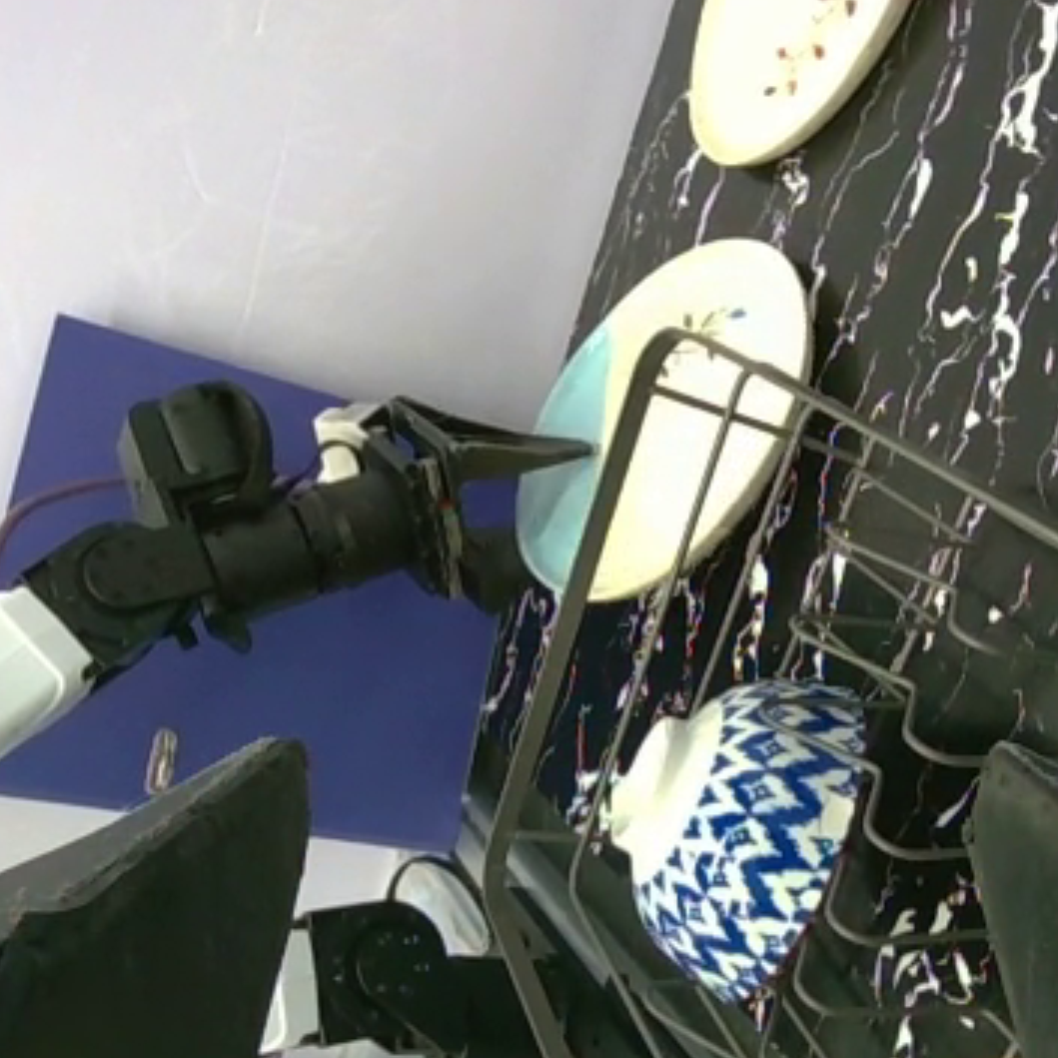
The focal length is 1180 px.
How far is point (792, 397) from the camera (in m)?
0.55
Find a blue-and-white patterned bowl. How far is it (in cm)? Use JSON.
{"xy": [732, 810], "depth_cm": 36.8}
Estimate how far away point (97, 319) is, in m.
0.72
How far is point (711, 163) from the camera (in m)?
0.69
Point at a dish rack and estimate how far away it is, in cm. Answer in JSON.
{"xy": [984, 627], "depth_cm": 42.7}
